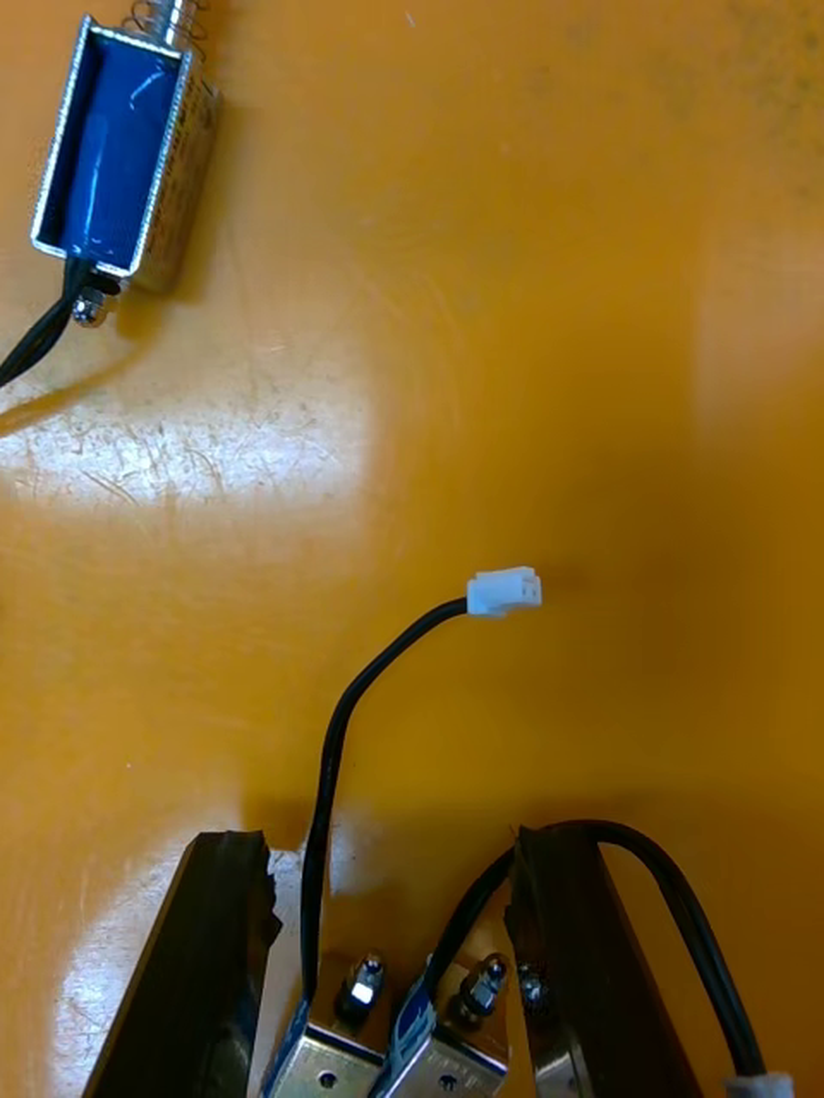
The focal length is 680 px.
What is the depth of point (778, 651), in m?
0.10
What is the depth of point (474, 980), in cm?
10.4
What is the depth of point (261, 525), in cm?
10.5
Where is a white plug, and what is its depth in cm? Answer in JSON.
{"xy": [502, 592], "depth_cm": 10.0}
